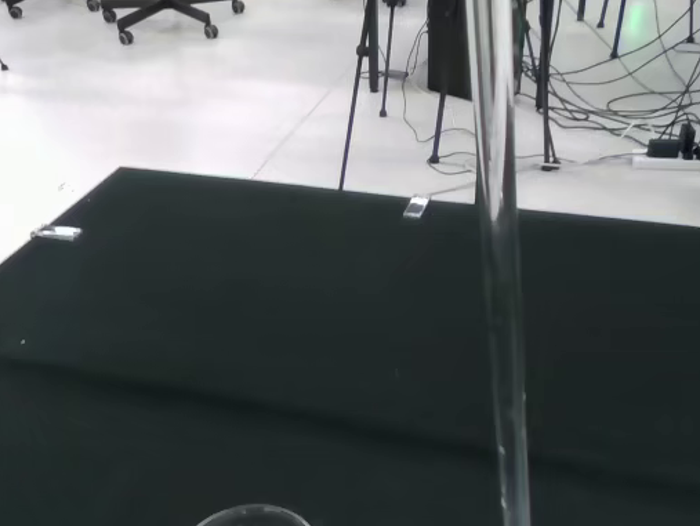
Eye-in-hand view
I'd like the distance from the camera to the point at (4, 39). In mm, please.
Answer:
Somewhere near 3833 millimeters.
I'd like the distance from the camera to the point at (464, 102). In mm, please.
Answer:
Somewhere near 3027 millimeters.
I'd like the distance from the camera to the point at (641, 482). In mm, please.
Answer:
Somewhere near 525 millimeters.
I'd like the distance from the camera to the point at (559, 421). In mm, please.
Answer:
Somewhere near 573 millimeters.
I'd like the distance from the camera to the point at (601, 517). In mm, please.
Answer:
Somewhere near 505 millimeters.
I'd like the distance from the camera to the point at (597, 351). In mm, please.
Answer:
Somewhere near 635 millimeters.
